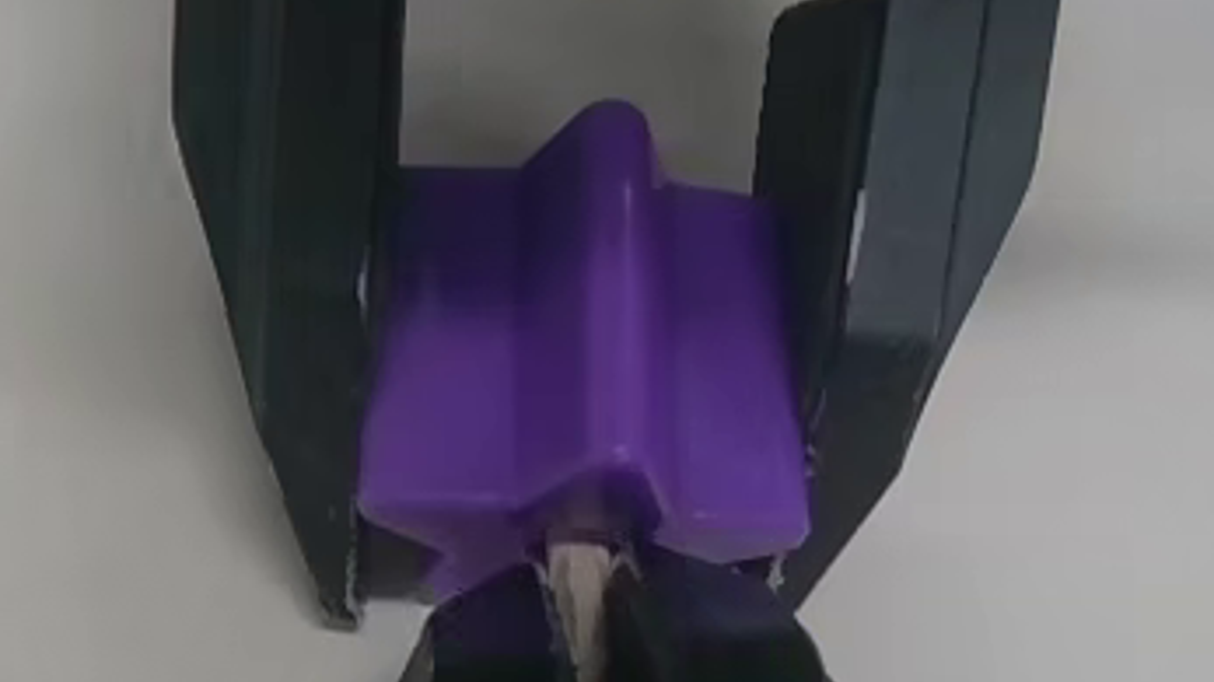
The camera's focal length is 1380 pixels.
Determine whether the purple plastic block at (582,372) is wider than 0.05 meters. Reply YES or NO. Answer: NO
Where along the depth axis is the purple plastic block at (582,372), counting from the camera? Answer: That's 0.089 meters.
